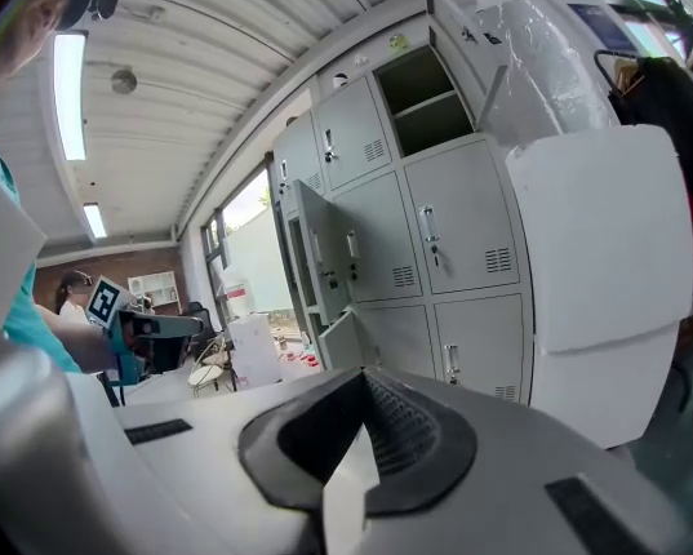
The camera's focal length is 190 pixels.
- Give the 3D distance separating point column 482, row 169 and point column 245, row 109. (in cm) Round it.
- 231 cm
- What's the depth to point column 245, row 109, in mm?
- 1524 mm
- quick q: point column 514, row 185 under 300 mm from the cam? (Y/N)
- N
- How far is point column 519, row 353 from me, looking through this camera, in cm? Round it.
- 44 cm
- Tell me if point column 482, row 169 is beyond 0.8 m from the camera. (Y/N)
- N
